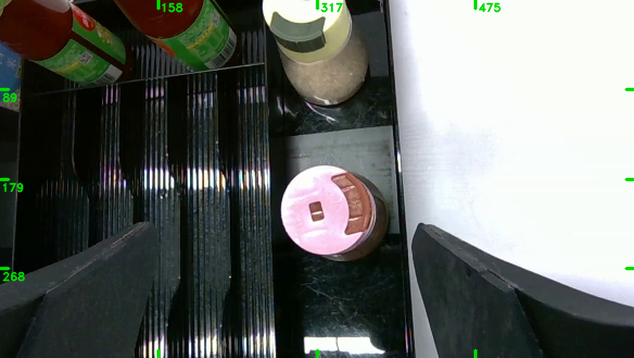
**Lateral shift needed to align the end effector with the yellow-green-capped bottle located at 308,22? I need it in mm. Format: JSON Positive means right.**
{"right_mm": 13}

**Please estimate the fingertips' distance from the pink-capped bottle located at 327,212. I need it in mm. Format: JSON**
{"answer_mm": 75}

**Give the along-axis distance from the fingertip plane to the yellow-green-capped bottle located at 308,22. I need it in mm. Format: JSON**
{"answer_mm": 137}

